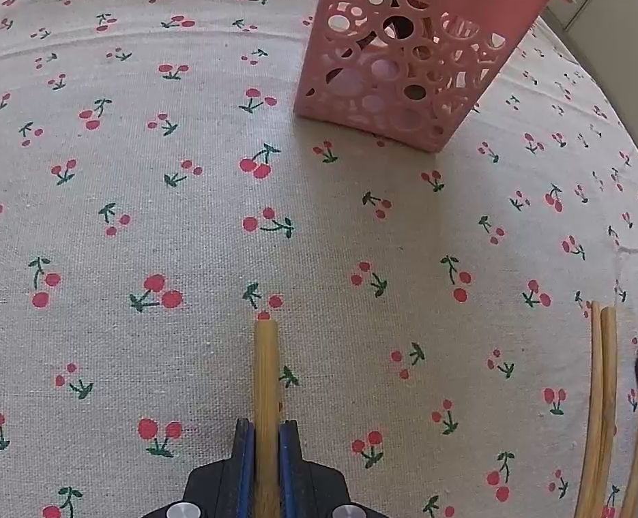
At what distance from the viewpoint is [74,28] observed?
178mm

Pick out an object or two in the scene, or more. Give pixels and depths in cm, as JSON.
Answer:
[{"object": "cherry-print tablecloth", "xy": [64, 194], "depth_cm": 13.6}, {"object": "pink perforated holder", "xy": [411, 36], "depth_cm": 13.1}, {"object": "bamboo chopstick", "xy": [267, 403], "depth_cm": 12.1}]

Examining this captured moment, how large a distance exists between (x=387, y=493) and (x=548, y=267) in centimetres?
12.5

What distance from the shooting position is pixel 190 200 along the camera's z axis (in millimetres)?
146

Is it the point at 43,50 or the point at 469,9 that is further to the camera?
the point at 43,50

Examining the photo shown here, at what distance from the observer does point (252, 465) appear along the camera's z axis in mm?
89

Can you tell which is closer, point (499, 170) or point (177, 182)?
point (177, 182)

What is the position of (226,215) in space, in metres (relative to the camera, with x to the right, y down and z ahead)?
(-0.032, -0.016, 0.147)

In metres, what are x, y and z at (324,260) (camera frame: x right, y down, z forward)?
(0.002, 0.001, 0.148)

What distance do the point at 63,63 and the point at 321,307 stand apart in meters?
0.172

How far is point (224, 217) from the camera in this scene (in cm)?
14.7

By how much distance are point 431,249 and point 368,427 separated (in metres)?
0.073

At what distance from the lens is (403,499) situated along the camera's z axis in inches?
4.71

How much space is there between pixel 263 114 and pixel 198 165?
3.8 centimetres

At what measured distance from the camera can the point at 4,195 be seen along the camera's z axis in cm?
13.1

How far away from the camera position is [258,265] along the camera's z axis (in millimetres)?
142

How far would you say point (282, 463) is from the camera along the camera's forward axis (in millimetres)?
92

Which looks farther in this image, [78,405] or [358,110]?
[358,110]
